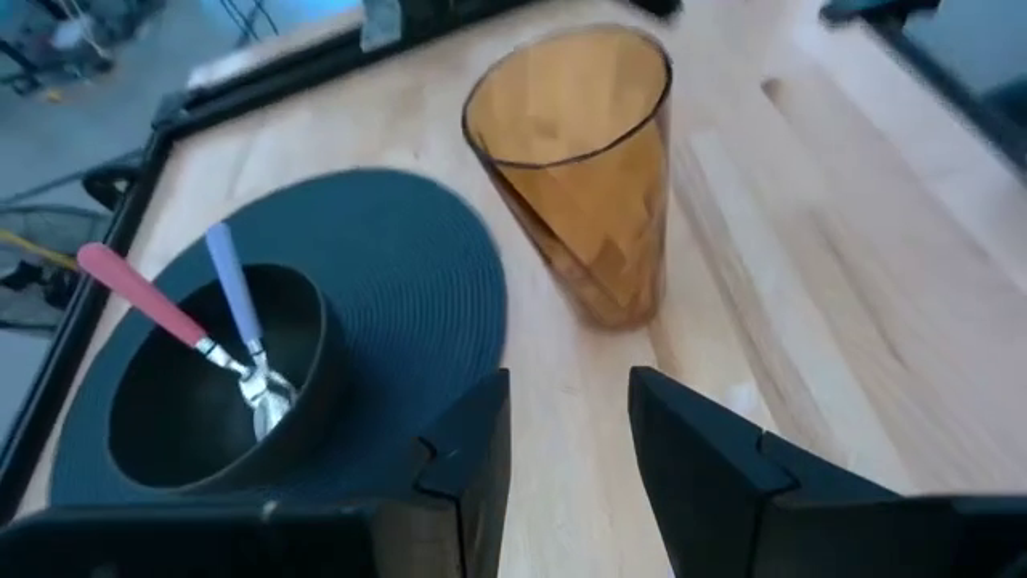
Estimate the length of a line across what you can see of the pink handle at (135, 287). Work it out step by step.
Physical size ≈ 9.1 cm
Edge pixels: (80, 248), (203, 336)
Size in the image = √((203 - 80)² + (336 - 248)²) = 151 px
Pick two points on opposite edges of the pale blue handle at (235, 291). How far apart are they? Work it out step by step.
Physical size ≈ 8.0 cm
Edge pixels: (214, 224), (251, 341)
Size in the image = √((251 - 214)² + (341 - 224)²) = 123 px
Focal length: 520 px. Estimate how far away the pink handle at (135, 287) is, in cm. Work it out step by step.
Depth = focal length · physical size / size in the image = 520 · 9.1 / 151 = 31.3 cm
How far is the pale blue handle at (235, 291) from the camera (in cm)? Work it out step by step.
Depth = focal length · physical size / size in the image = 520 · 8.0 / 123 = 33.8 cm
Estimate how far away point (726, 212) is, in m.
0.34
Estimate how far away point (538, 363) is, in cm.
32.1
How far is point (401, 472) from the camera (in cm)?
6.4
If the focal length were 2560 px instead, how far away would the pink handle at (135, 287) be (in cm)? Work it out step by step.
Depth = focal length · physical size / size in the image = 2560 · 9.1 / 151 = 154.3 cm
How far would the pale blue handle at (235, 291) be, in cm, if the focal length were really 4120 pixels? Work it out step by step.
Depth = focal length · physical size / size in the image = 4120 · 8.0 / 123 = 268.0 cm
